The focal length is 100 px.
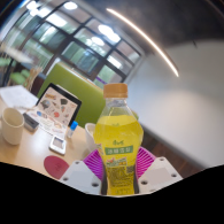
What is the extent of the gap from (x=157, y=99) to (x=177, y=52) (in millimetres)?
1090

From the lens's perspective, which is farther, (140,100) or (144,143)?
(140,100)

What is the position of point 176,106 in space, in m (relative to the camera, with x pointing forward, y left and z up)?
(1.068, -0.800, 0.062)

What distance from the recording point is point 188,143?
2.426 feet

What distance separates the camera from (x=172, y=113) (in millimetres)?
1073

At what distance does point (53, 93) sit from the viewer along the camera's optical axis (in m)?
0.519

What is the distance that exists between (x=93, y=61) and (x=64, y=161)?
2.529 m

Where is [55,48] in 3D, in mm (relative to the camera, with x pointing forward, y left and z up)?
(1877, 1498, 1582)

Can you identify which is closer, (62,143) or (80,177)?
(80,177)

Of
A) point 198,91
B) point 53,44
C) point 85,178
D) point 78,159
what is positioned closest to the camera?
point 85,178

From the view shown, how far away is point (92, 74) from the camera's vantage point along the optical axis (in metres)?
2.405

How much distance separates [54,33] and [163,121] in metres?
3.170

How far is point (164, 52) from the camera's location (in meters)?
0.924

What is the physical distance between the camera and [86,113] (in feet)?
3.738

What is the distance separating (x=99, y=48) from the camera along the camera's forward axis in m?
2.244

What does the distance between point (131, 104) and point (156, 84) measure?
1.993ft

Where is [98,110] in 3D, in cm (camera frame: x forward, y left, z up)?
(118.8, 16.5, 1.3)

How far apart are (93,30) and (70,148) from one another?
9.331ft

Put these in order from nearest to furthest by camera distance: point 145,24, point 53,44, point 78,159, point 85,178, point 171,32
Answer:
point 85,178
point 78,159
point 171,32
point 145,24
point 53,44

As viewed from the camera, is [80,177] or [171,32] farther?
[171,32]

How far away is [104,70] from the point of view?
2461mm

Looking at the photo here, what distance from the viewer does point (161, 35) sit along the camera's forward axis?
145.1cm

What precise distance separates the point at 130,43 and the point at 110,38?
56.0 cm
